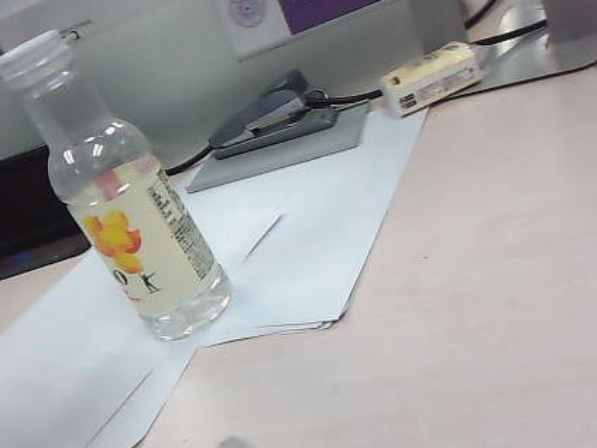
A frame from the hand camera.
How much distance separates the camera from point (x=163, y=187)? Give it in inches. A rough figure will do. 15
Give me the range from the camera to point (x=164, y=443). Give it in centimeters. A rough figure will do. 35
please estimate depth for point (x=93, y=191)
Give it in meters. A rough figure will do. 0.37
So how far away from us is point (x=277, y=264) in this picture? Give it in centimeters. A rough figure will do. 45
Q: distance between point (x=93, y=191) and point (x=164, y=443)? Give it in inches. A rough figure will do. 6
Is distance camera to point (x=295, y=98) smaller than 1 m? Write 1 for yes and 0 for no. 1
